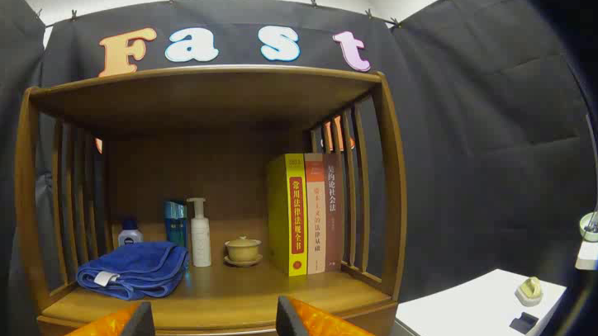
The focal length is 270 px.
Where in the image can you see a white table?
(479,319)

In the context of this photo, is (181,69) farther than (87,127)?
No

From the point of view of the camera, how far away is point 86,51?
0.89 meters

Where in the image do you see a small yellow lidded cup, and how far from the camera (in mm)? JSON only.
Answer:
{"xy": [243, 249], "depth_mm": 571}

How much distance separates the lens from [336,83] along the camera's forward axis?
0.47m

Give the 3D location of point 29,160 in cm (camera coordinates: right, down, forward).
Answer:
(-40.1, -3.0, 26.1)

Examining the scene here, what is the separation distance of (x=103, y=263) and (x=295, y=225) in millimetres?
384

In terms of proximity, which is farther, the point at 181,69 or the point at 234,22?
the point at 234,22

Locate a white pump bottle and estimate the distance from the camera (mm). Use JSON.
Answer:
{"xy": [198, 232], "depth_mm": 583}

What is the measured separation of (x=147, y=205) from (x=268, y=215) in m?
0.32

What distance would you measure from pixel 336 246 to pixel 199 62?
99.5cm

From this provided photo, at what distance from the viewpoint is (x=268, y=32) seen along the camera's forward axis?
1173 mm

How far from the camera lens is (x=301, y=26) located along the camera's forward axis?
1.23 meters

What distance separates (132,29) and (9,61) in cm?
63.1

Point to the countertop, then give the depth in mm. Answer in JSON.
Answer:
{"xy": [252, 295], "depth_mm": 399}

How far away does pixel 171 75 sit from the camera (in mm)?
357

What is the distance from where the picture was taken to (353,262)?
1.723ft

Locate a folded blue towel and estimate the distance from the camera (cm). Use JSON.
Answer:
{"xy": [134, 270], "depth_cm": 36.2}

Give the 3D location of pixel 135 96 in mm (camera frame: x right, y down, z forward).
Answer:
(-272, -155, 395)

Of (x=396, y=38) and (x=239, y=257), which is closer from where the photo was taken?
(x=239, y=257)

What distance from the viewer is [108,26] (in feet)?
3.12

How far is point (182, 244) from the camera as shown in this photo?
0.55m
